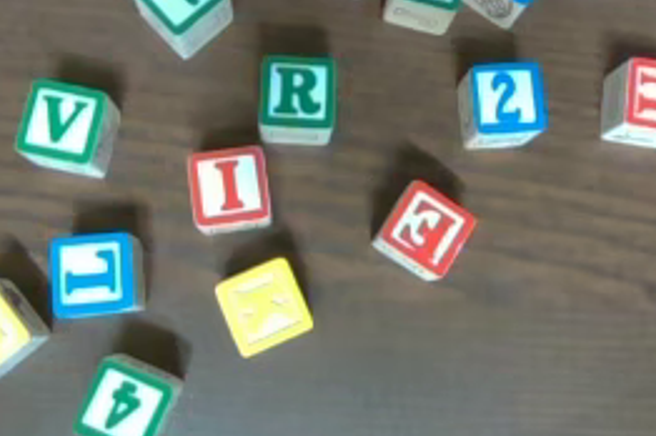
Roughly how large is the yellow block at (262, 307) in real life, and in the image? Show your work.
Real size ≈ 3.1 cm
Edge pixels: (226, 323), (300, 291)
Size in pixels = √((300 - 226)² + (323 - 291)²) = 81 px
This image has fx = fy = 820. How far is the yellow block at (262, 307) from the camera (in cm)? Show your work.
Distance from the camera = focal length × real size / size in pixels = 820 × 3.1 / 81 = 31.4 cm
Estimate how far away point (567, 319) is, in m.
0.355
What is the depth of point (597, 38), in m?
0.377
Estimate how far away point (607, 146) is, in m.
0.369
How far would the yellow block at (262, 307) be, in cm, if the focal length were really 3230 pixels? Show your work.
Distance from the camera = focal length × real size / size in pixels = 3230 × 3.1 / 81 = 123.6 cm
